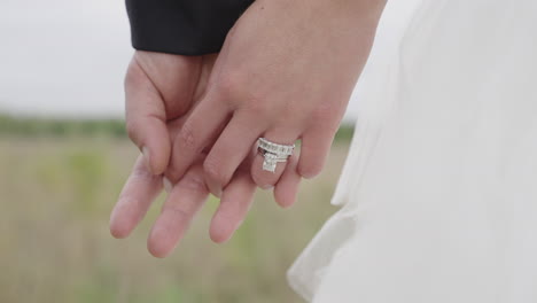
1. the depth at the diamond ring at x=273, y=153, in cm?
58 centimetres
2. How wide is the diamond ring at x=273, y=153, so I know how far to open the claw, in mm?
20 millimetres
